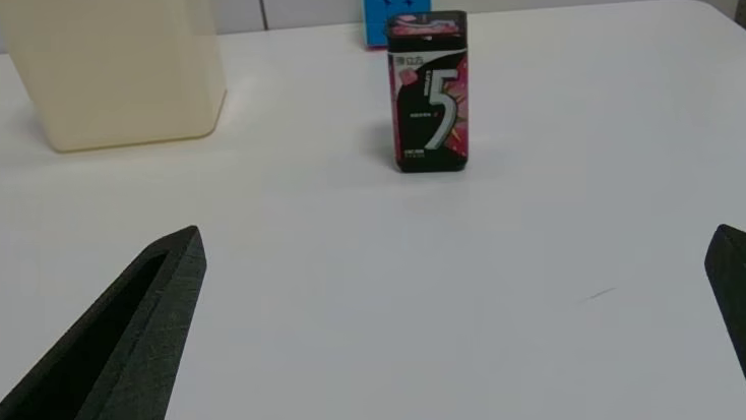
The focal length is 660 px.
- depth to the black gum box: 0.337 meters
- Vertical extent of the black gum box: 0.080 meters
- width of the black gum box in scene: 0.040 meters
